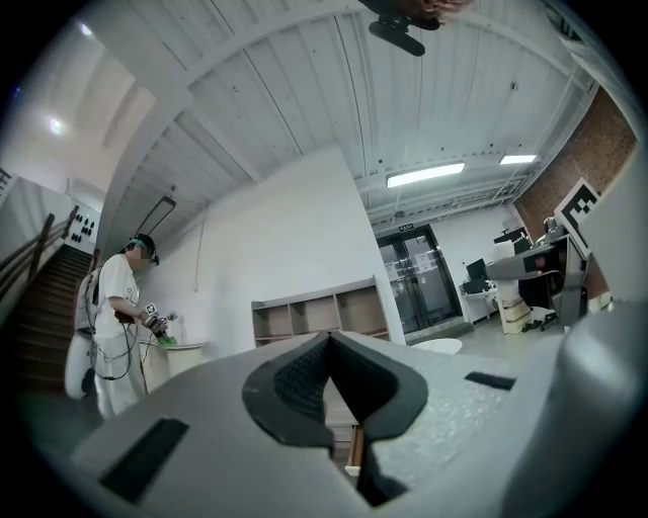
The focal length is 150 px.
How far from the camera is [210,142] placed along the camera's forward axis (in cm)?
117.7

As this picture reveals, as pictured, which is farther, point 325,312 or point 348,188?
point 348,188

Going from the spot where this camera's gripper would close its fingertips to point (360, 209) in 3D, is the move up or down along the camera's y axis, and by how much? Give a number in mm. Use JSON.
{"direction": "up", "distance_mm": 420}

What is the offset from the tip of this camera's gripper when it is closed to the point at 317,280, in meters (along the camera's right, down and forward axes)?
(-0.061, 0.125, 0.978)

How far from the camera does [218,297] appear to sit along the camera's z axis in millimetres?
1312

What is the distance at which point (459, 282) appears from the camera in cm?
288.8

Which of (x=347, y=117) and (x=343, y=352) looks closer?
(x=343, y=352)

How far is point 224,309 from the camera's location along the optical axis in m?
1.252

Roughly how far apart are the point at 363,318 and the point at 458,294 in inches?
135.32

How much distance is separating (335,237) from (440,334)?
350.1 cm

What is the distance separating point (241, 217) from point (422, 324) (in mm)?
3979

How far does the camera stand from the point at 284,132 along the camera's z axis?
1.325m

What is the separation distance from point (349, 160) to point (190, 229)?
252.1 cm

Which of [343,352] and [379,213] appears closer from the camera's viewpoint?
[343,352]

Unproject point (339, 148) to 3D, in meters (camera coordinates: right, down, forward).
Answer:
(0.164, -1.190, 1.474)

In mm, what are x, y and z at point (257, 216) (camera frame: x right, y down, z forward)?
(-690, -413, 1472)

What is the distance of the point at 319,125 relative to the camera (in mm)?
1332

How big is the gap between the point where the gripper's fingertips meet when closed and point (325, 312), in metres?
0.958

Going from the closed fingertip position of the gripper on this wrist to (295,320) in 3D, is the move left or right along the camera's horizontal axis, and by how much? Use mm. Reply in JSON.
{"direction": "left", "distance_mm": 204}

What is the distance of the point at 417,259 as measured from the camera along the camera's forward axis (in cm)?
341.0

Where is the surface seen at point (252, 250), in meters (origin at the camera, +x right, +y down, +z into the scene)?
(-0.674, -0.053, 1.351)

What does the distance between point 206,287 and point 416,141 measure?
10.343 feet

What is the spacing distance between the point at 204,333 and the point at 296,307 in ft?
3.816

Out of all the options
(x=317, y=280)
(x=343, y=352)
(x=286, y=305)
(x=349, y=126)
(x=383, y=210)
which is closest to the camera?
(x=343, y=352)

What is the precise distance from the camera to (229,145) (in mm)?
1116

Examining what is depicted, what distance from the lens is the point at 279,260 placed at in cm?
122.8

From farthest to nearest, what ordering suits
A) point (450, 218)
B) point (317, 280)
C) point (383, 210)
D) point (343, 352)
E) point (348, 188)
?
point (450, 218), point (383, 210), point (348, 188), point (317, 280), point (343, 352)
